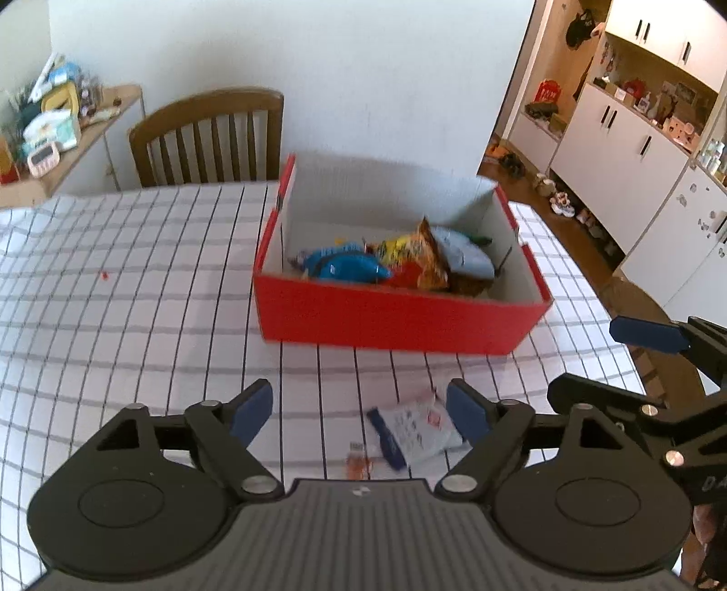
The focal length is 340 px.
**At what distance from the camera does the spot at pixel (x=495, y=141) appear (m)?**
Estimated at 2.647 meters.

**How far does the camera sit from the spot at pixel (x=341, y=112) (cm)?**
About 103.8 centimeters.

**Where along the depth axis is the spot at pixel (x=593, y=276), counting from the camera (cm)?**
Roughly 176.4 centimeters from the viewpoint.

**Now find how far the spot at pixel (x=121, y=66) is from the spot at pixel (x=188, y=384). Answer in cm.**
110.6 centimeters or so.

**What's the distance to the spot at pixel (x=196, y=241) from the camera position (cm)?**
About 42.5 centimeters from the camera.

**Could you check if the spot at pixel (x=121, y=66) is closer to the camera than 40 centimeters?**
no

